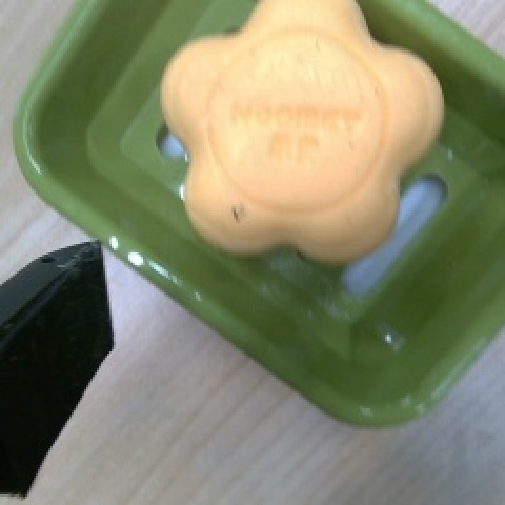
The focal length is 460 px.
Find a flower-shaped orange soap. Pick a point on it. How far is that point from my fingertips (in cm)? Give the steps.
Where the fingertips would meet: at (318, 260), depth ≈ 11.2 cm
Flower-shaped orange soap: at (304, 108), depth ≈ 9.3 cm
Ahead = object depth − fingertip depth = 9.3 − 11.2 = -1.9 cm
Right of the fingertips ≈ -0.5 cm
Down from the fingertips ≈ -3.1 cm
Total distance = √(ahead² + right² + down²) = √((-1.9)² + (-0.5)² + (-3.1)²) = 3.7 cm
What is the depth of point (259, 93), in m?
0.094
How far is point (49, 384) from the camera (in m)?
0.072
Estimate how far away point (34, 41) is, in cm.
14.5
